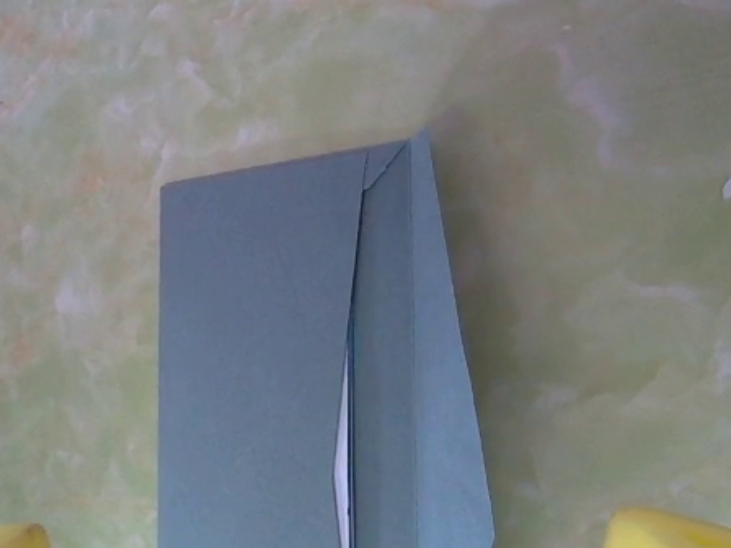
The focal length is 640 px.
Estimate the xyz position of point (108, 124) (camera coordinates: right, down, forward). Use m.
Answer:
(-0.117, -0.068, 0.282)

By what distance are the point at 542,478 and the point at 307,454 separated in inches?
3.09

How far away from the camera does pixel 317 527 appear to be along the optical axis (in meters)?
0.21

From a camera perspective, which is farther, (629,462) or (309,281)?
(309,281)

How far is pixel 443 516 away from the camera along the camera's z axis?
19.4 centimetres

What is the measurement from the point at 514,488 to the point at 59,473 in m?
0.21

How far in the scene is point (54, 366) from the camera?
0.933ft

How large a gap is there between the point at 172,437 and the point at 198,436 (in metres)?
0.01

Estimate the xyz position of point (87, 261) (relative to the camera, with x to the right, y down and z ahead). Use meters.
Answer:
(-0.127, -0.006, 0.280)

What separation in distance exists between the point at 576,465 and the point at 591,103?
0.337ft

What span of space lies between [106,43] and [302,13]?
10.8 centimetres

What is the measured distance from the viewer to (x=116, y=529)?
0.843 ft

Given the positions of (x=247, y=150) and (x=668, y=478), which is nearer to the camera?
(x=668, y=478)

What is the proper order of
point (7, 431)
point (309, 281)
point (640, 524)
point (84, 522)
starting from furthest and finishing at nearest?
1. point (7, 431)
2. point (84, 522)
3. point (309, 281)
4. point (640, 524)

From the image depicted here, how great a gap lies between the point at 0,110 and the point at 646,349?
1.061ft

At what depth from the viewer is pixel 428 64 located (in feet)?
0.70

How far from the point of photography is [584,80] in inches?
7.47

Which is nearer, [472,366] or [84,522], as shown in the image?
[472,366]

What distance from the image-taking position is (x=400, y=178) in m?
0.21

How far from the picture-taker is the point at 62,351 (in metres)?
0.28

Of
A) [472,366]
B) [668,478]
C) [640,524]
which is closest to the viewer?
[640,524]

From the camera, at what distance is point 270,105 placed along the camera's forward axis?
0.24 meters

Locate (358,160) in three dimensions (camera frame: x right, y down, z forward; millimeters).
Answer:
(-3, -39, 221)
